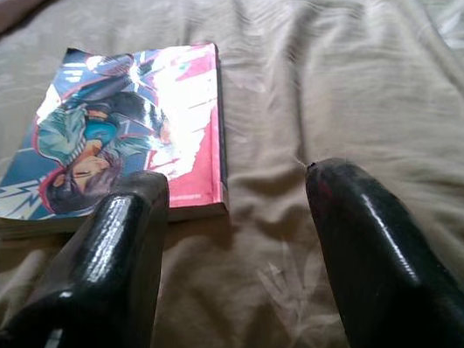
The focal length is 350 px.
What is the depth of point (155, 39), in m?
0.39
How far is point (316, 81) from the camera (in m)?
0.31
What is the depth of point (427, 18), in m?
0.38
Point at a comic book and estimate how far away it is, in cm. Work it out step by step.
Location: (116, 116)
Opposite edges: (22, 144), (222, 130)
Span in pixels = √((222 − 22)² + (144 − 130)²) = 200 px
Physical span ≈ 15.1 cm
Distance from the camera = focal length × physical span / span in pixels = 350 × 15.1 / 200 = 26.4 cm
